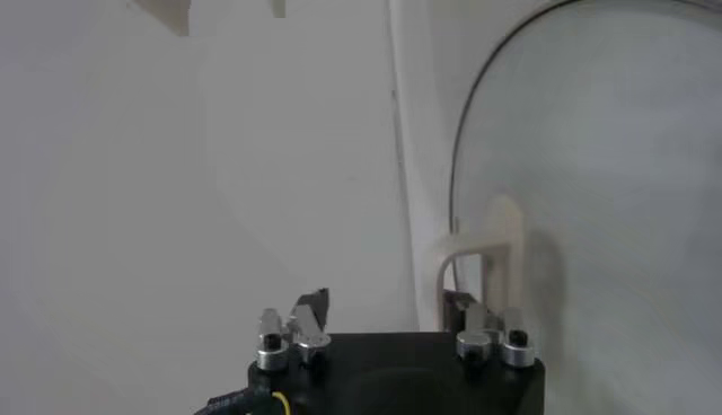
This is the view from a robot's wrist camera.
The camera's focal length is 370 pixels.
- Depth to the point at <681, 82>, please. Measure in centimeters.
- 11.8 cm
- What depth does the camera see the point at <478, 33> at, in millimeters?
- 245 mm
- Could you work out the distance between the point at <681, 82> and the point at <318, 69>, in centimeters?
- 42.5 cm
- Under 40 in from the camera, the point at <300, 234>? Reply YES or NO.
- YES
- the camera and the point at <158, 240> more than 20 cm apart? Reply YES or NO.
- YES
